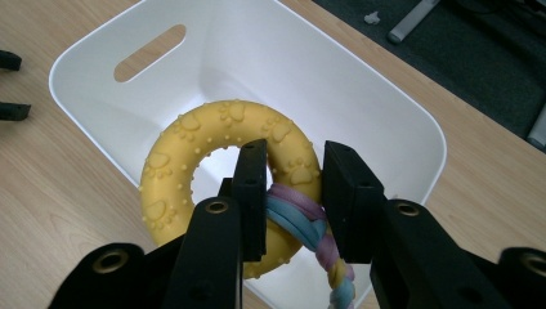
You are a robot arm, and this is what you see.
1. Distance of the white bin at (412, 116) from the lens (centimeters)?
about 22.0 cm
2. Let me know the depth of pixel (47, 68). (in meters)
about 0.352 m
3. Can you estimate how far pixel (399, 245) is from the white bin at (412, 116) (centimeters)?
about 18.6 cm
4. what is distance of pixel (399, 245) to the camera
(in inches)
about 2.4 in
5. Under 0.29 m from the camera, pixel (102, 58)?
yes
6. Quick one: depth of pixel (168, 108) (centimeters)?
about 33.0 cm
